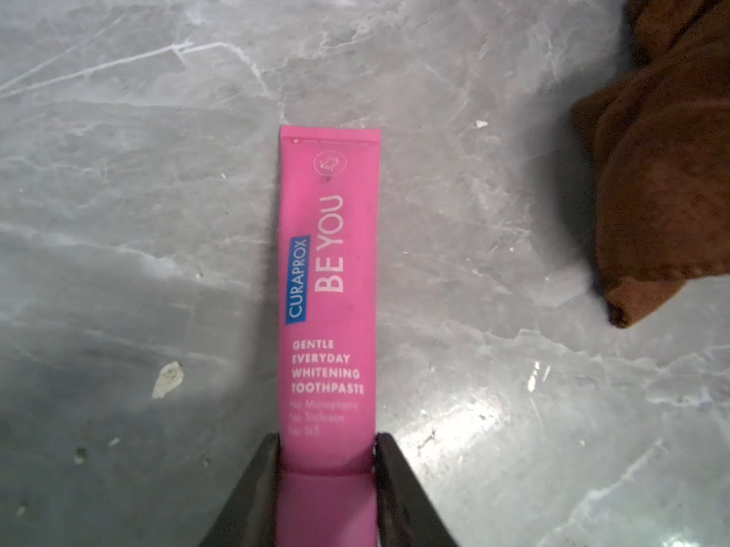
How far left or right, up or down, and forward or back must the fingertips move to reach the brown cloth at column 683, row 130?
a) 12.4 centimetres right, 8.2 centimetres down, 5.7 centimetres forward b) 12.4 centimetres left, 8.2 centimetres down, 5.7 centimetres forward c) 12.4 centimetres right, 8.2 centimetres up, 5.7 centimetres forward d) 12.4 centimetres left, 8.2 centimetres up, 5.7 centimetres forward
c) 12.4 centimetres right, 8.2 centimetres up, 5.7 centimetres forward
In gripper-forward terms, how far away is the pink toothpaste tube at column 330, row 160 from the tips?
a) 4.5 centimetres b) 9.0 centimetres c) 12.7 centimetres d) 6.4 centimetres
d) 6.4 centimetres
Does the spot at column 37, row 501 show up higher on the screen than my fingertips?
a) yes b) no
b) no
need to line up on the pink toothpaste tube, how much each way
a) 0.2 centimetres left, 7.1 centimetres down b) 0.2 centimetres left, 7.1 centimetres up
b) 0.2 centimetres left, 7.1 centimetres up
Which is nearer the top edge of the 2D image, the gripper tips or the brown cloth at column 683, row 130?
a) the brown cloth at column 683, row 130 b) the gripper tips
a) the brown cloth at column 683, row 130
